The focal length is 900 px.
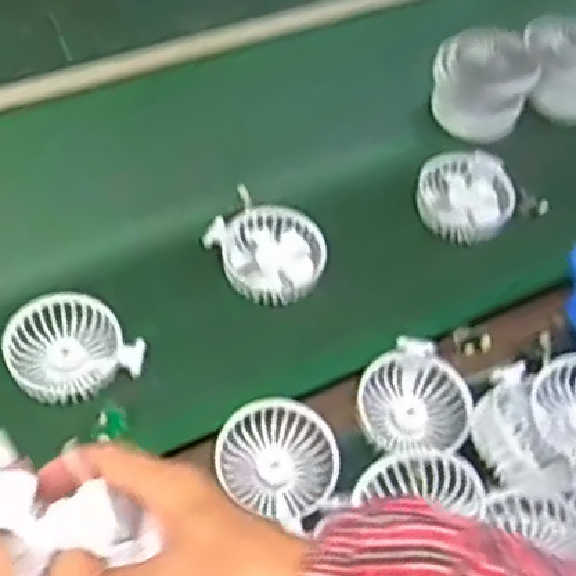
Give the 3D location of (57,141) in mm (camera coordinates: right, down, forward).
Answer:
(-215, -136, 836)

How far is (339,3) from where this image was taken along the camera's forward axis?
102.5 centimetres

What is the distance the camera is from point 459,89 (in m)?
0.883

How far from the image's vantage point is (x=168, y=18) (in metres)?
1.007

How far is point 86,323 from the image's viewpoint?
0.713 metres

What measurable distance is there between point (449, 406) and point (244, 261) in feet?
0.708

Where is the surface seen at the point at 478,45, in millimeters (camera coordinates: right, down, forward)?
(187, -239, 882)

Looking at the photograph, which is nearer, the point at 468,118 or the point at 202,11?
the point at 468,118

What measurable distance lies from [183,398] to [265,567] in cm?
54.1

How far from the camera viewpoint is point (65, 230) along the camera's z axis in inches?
33.82

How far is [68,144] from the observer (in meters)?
0.837

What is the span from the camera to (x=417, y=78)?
888 millimetres

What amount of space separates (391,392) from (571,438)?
139mm

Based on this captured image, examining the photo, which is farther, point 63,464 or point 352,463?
point 352,463

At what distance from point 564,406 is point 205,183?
374mm

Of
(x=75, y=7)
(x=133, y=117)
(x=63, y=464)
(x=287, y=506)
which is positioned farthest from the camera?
(x=75, y=7)

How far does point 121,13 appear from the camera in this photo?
98.3 cm

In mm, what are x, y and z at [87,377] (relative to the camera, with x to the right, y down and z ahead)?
(-158, 70, 707)

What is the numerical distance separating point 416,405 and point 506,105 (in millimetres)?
344

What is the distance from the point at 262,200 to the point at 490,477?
337 millimetres

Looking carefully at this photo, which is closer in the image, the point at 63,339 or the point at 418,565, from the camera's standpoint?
the point at 418,565

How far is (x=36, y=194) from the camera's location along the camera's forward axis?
849 millimetres

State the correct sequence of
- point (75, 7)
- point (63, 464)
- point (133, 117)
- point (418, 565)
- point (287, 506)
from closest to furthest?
point (418, 565) → point (63, 464) → point (287, 506) → point (133, 117) → point (75, 7)
